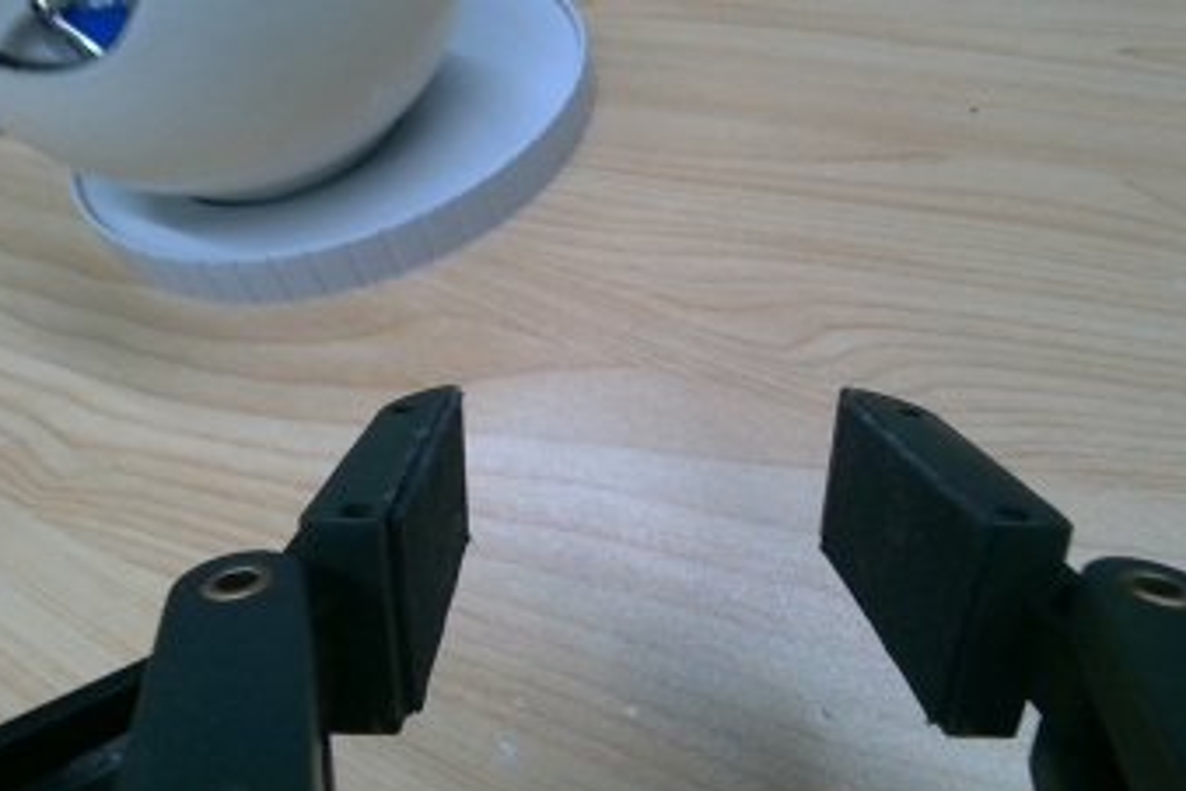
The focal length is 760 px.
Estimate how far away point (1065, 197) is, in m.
0.192
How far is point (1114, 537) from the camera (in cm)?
14.1
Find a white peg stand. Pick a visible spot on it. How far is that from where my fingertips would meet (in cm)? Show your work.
Where the fingertips would meet: pixel (645, 478), depth: about 11.2 cm
White peg stand: pixel (477, 148), depth: about 21.1 cm
Forward = object depth - fingertip depth = 21.1 - 11.2 = 9.9 cm
Right of the fingertips: about -3.9 cm
Down from the fingertips: about -8.4 cm
Distance = sqrt(forward^2 + right^2 + down^2) = sqrt(9.9^2 + (-3.9)^2 + (-8.4)^2) = 13.6 cm
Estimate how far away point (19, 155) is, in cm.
27.0
